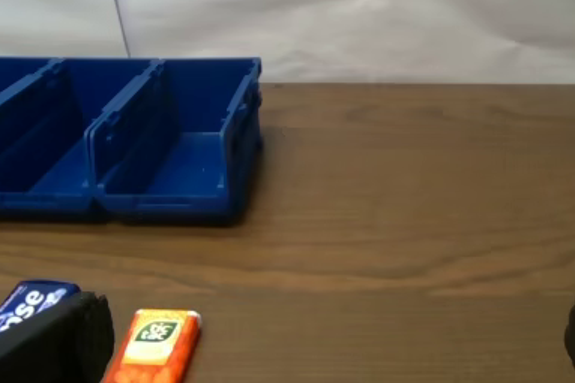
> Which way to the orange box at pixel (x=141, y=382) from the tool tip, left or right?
left
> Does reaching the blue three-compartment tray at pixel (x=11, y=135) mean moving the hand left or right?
left
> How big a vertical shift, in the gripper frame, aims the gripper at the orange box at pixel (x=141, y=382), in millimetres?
down: 153 millimetres
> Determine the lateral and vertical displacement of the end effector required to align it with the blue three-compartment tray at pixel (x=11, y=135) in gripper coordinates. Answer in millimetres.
left: 274 millimetres; down: 104 millimetres
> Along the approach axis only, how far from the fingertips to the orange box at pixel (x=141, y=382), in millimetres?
approximately 90 millimetres
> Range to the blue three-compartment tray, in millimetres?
approximately 393 millimetres
